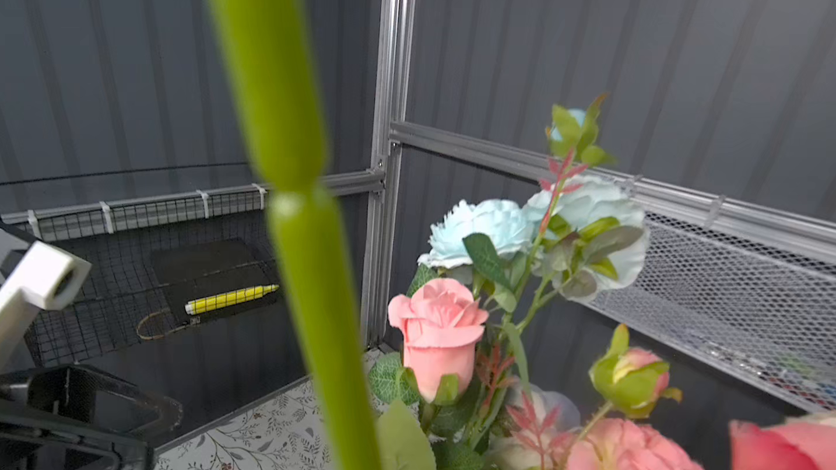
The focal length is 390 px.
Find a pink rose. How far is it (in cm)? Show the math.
Position in the image: (438, 318)
Endpoints: (403, 350), (483, 324)
Span in the image = √((483 − 403)² + (350 − 324)²) = 84 px
Actual span ≈ 4.3 cm
Depth = focal length × actual span / span in the image = 390 × 4.3 / 84 = 20.0 cm
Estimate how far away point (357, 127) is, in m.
0.74
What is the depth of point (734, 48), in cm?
39.6
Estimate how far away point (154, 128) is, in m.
0.53
